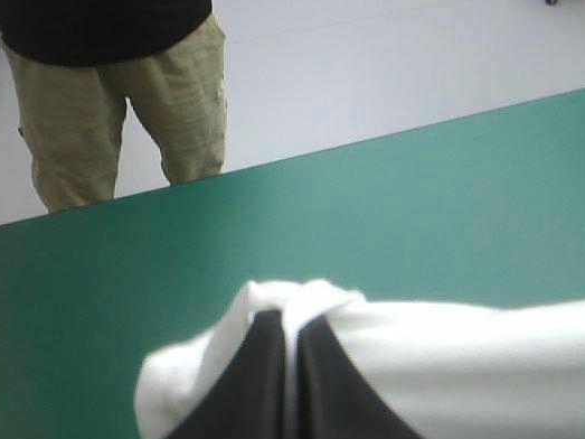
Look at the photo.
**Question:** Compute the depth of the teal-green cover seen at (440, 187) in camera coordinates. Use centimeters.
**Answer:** The camera is 74.2 centimeters from the teal-green cover seen at (440, 187).

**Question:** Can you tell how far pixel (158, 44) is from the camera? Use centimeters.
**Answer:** It's about 85.9 centimeters away.

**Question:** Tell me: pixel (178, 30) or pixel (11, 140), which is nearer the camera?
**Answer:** Closer: pixel (178, 30)

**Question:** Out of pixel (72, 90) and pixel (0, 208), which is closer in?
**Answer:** Pixel (72, 90) is closer to the camera.

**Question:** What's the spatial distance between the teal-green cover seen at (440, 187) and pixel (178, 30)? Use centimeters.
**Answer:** Just about 47.3 centimeters.

